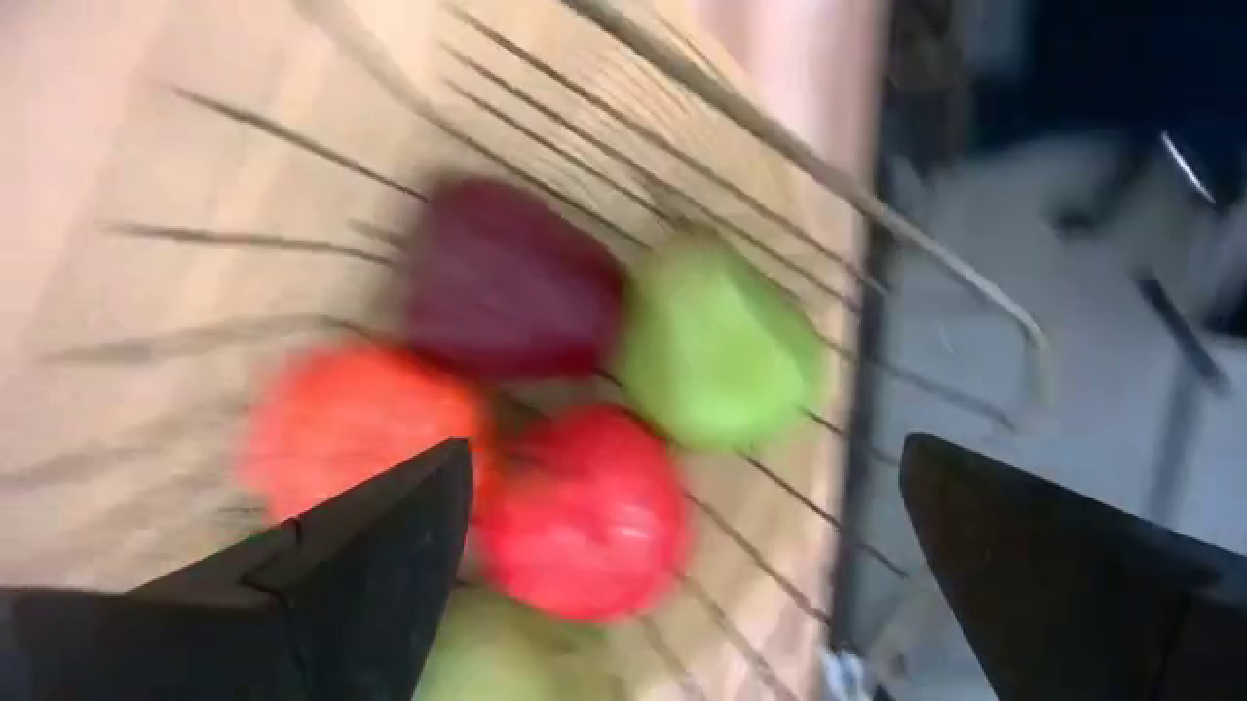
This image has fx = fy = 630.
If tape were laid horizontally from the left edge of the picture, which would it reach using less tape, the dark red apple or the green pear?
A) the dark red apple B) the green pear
A
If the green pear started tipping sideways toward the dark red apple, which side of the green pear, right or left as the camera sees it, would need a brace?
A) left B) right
A
